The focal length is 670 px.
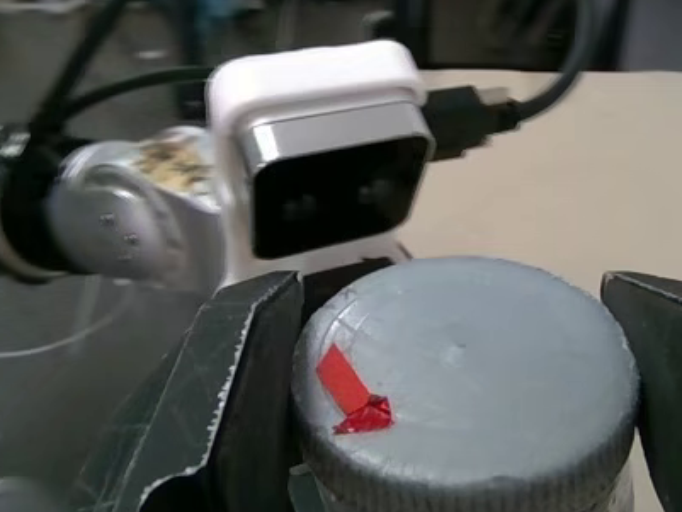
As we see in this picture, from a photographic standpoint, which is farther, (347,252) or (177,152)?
(177,152)

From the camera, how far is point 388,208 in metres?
0.170

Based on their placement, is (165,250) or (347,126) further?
(165,250)

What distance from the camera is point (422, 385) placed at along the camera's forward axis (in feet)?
0.273

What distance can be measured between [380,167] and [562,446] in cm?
9.1

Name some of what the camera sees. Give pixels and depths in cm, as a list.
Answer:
- lid (461, 393): 8.2 cm

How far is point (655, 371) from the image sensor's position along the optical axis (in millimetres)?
84

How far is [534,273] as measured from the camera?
9.9cm

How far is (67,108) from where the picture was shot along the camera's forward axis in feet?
0.829

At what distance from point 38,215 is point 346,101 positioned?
192mm

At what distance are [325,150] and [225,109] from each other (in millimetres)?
24

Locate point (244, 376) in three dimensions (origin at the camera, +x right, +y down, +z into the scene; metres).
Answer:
(-0.010, 0.012, 0.070)

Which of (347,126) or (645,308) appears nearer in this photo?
(645,308)

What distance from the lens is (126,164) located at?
0.266m

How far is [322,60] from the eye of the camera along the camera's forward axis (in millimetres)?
153

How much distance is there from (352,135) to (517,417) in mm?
83

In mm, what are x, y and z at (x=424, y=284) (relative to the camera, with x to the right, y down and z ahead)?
(12, 4, 99)

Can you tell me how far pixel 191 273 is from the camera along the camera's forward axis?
0.908 feet
